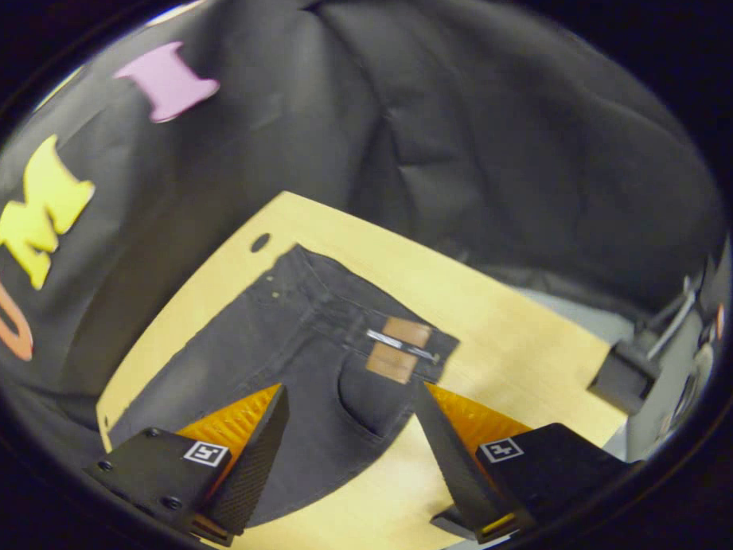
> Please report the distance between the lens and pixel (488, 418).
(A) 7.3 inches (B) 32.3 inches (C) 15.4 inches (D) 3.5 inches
D
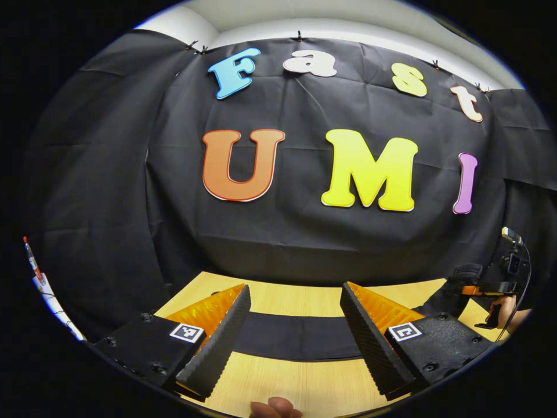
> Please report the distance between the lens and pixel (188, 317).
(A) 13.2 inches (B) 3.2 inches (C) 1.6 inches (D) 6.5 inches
B
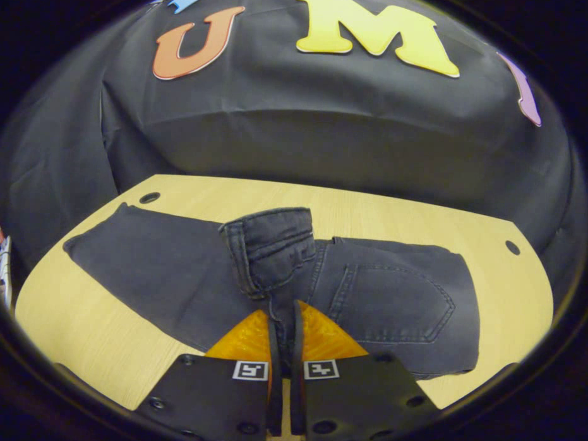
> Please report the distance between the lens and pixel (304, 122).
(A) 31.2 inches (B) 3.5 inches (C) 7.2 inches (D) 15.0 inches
D
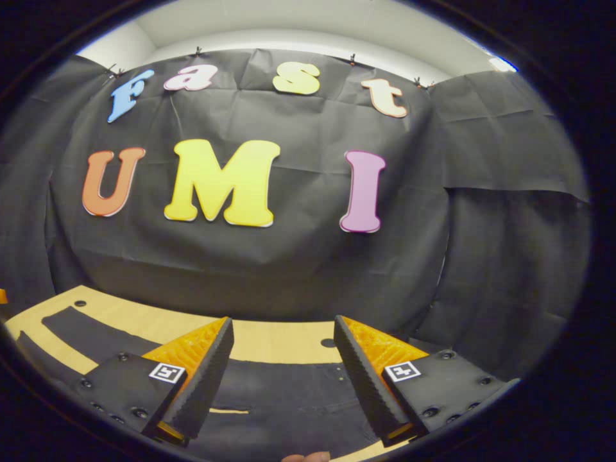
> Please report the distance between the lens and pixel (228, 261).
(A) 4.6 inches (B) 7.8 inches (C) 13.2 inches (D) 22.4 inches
D
